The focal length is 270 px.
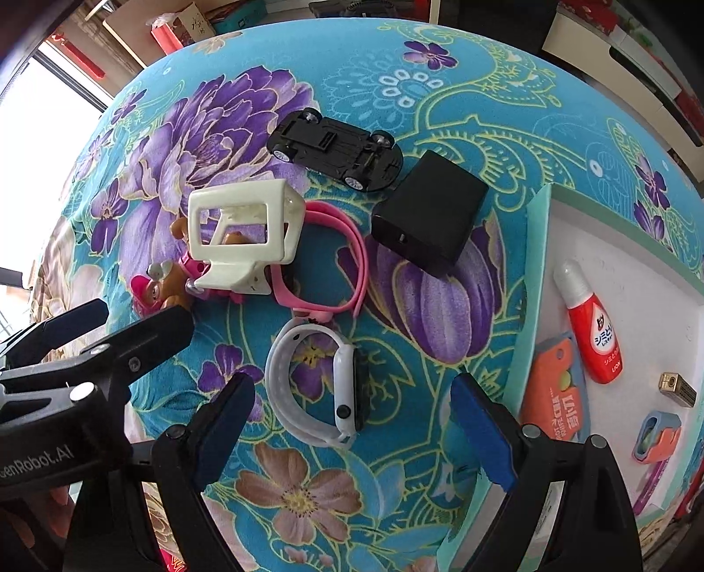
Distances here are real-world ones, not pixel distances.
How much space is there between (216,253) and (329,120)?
0.09 metres

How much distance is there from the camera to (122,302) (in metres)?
0.15

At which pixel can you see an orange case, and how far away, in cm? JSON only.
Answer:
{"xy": [554, 396], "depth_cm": 9.7}

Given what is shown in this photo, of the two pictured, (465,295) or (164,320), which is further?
(465,295)

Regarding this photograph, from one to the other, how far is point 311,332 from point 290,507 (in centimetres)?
10.9

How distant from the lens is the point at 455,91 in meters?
0.14

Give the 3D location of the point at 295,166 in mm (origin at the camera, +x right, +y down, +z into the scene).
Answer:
(-34, -83, 148)

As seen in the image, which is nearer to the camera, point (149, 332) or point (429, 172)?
point (149, 332)

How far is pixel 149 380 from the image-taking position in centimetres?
14.2

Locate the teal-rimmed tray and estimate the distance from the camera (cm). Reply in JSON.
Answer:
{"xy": [528, 282], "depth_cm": 11.7}

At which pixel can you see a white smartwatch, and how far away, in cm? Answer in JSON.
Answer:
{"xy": [325, 392], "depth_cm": 13.3}

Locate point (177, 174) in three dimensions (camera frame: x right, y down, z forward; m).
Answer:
(-0.133, -0.098, 0.158)

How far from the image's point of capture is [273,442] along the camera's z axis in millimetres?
130

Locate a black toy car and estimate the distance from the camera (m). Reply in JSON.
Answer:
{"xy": [334, 150], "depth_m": 0.123}

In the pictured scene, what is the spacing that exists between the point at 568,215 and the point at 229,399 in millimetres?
201

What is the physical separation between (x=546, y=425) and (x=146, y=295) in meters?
0.22

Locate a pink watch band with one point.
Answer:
(334,264)

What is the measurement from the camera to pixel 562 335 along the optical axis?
0.11m

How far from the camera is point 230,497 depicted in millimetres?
128

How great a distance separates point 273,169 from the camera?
15.0 centimetres

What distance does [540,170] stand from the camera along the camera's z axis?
12.9 cm

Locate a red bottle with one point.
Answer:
(594, 335)

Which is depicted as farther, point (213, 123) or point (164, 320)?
point (213, 123)
